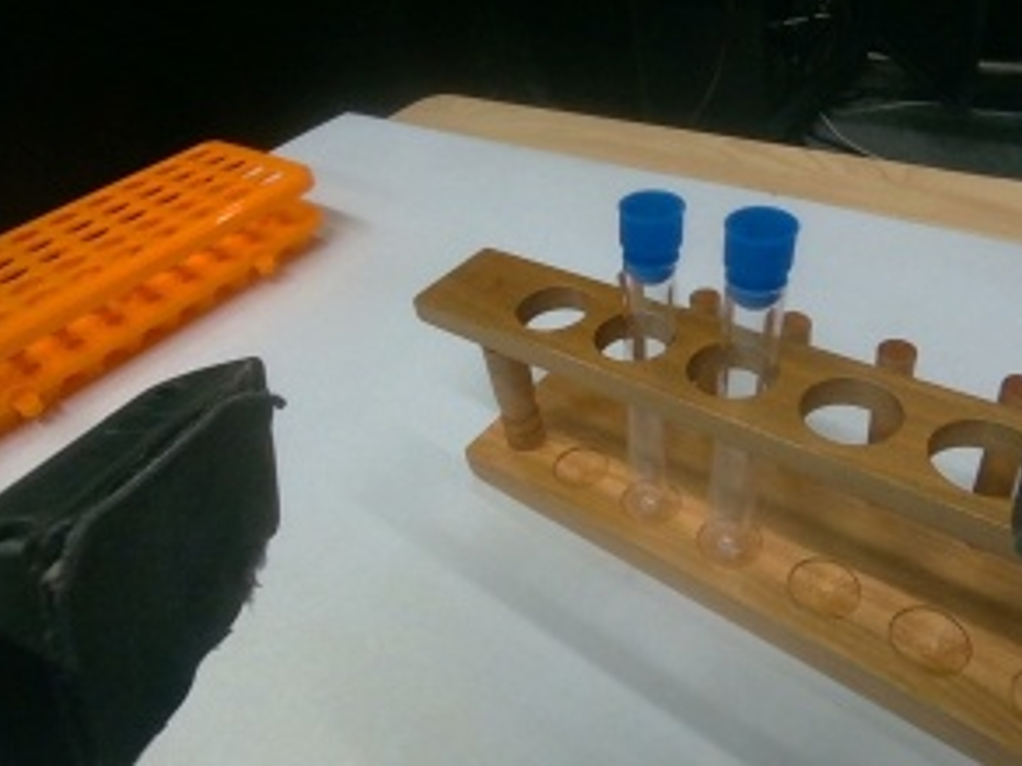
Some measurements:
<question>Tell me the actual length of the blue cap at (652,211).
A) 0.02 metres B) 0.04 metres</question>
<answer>A)</answer>
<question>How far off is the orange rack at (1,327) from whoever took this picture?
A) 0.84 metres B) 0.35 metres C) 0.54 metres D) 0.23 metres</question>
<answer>B)</answer>
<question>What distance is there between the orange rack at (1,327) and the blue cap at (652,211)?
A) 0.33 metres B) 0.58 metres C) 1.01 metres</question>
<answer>A)</answer>
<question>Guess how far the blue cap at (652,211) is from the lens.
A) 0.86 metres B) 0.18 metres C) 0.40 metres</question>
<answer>B)</answer>
